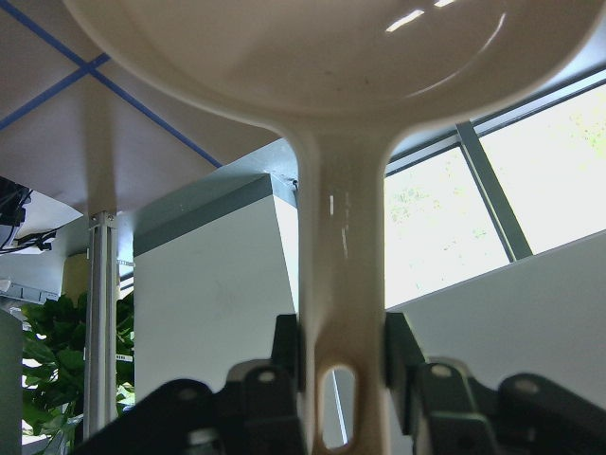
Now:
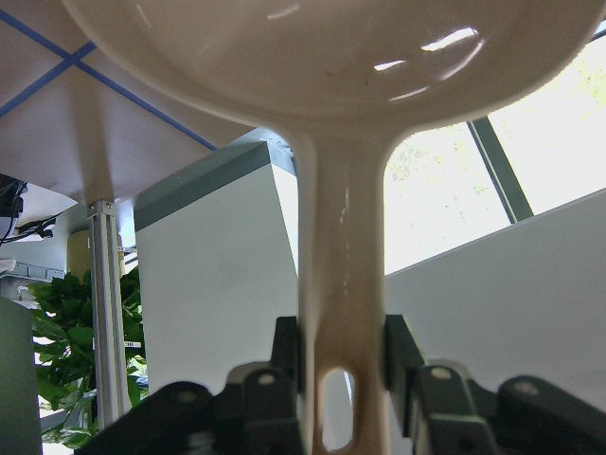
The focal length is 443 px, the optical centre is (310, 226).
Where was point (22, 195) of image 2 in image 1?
[25, 206]
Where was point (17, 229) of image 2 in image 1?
[16, 241]
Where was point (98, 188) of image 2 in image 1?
[101, 199]
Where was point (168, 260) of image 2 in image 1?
[164, 286]
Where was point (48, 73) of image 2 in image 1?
[64, 80]
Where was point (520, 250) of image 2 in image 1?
[519, 289]
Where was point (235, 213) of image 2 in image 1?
[234, 242]
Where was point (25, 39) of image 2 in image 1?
[45, 45]
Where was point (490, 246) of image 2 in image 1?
[489, 285]
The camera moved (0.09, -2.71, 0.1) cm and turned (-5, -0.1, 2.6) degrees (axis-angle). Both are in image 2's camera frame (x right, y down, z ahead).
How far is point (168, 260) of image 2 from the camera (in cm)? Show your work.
Same point in image 1: (164, 286)
Lens distortion: small
Without the rotation = (164, 286) rotated by (5, 0.1, -2.6) degrees = (168, 253)
Parallax in y = 253 - 260 = -7 px, too small to triangulate
Depth by eye ≈ 207.8 cm
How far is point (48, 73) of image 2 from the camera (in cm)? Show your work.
Same point in image 1: (64, 80)
Lens distortion: small
Without the rotation = (64, 80) rotated by (5, 0.1, -2.6) degrees = (50, 48)
Parallax in y = 48 - 73 = -25 px
Pixels from centre = 48 - 226 = -178 px
Depth = (focal length · move down - pixels from centre · move ahead) / parallax = (443 · (-2.71) - (-178) · 0.1) / (-25) = (-1200.53 - (-17.8)) / (-25) = -1182.73 / (-25) = 47.3 cm
